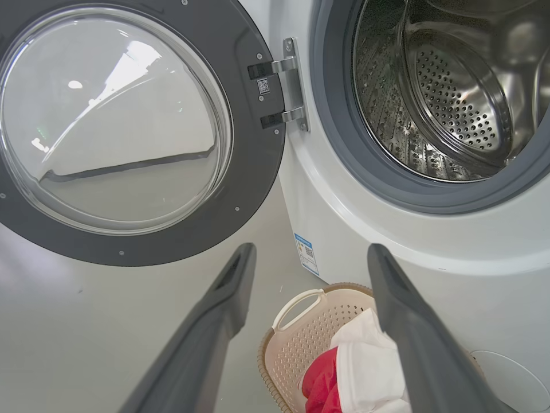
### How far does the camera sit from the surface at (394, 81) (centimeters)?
66.1

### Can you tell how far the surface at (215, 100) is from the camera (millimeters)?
427

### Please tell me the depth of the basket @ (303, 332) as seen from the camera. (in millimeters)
492

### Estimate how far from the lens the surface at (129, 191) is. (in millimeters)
446

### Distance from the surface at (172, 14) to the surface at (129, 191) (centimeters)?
24.6

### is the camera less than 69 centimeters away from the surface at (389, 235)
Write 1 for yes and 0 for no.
1

